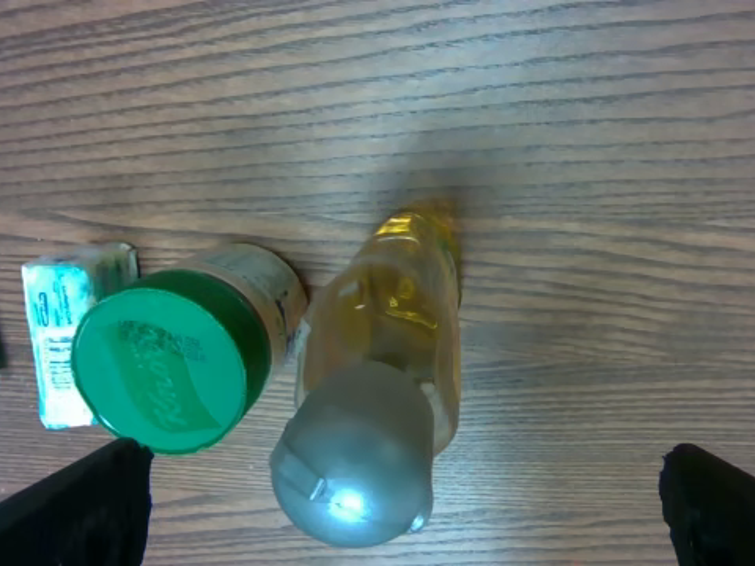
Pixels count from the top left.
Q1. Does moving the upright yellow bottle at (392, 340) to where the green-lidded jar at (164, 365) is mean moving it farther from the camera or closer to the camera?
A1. farther

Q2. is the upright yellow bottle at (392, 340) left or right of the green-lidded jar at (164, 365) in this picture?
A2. right

